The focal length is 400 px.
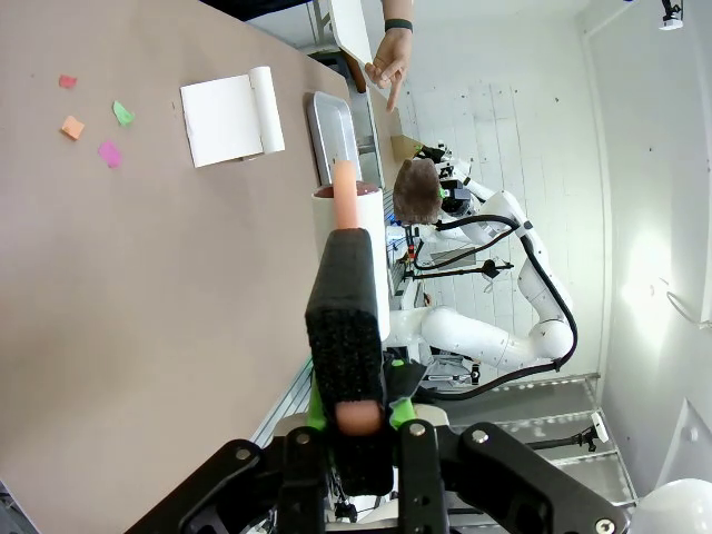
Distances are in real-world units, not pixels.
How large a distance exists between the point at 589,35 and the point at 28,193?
4.220m

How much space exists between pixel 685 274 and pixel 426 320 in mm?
2263

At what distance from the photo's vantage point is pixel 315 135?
0.822 meters

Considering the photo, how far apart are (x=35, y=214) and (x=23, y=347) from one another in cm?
10.0

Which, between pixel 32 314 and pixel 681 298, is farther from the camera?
pixel 681 298

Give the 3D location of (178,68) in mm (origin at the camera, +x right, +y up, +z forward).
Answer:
(-222, 263, 398)

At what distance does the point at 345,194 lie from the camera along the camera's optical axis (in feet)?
0.471

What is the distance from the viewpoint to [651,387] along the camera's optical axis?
2.675 meters

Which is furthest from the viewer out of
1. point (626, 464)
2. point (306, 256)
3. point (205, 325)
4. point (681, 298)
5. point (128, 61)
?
point (626, 464)

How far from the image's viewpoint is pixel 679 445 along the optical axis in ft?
7.027

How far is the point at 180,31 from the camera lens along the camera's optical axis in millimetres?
393

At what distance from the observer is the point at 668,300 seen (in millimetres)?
2405

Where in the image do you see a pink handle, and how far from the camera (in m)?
[346,198], 0.143 m

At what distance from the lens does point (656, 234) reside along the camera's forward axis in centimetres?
250.6

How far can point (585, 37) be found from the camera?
292.6cm

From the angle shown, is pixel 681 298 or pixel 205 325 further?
pixel 681 298

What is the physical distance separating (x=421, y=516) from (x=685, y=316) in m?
2.996

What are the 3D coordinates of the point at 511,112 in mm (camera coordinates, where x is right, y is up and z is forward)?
(1424, 1685, 3454)
